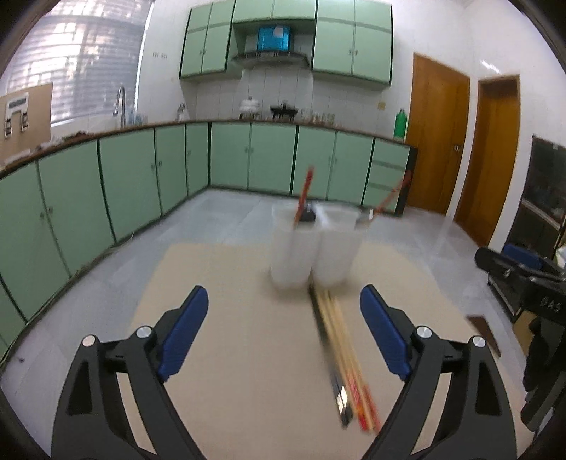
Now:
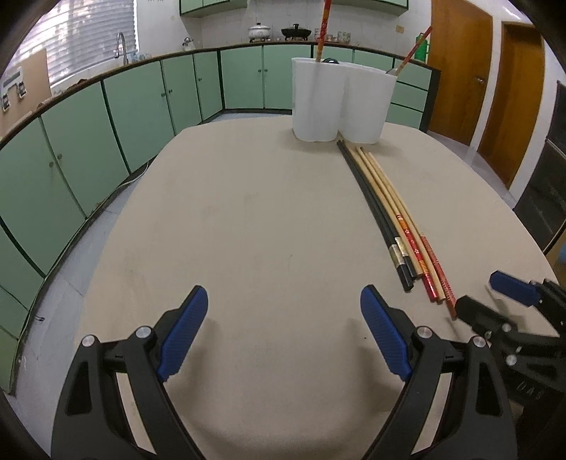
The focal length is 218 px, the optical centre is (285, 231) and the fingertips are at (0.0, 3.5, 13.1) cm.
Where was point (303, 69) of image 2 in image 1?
[281, 235]
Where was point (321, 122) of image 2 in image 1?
[295, 272]
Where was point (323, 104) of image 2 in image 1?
[297, 261]
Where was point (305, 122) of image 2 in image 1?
[281, 273]
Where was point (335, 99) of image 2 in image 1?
[308, 255]
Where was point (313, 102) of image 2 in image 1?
[288, 261]
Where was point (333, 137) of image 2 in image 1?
[305, 277]
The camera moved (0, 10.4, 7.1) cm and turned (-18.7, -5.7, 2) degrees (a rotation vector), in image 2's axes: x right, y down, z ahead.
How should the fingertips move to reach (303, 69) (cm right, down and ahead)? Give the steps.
Match in image 1: (281, 235)
Lens distortion: too large to triangulate
Estimated depth ≈ 21.2 cm
Right of the camera ≈ 2.2 cm
Down from the camera ≈ -19.9 cm
Offset = (right, down, depth) − fingertips = (2.2, -19.9, 21.2) − (0.0, 3.5, 13.1) = (2.2, -23.4, 8.1) cm
Would closing now pinch that exact spot? no
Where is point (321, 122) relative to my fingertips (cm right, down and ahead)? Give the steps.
Match in image 1: (295, 272)
Lens distortion: too large to triangulate
Estimated depth ≈ 27.3 cm
Right of the camera ≈ 5.0 cm
Down from the camera ≈ -15.3 cm
Offset = (right, down, depth) − fingertips = (5.0, -15.3, 27.3) − (0.0, 3.5, 13.1) = (5.0, -18.8, 14.2) cm
Would closing now pinch that exact spot? no
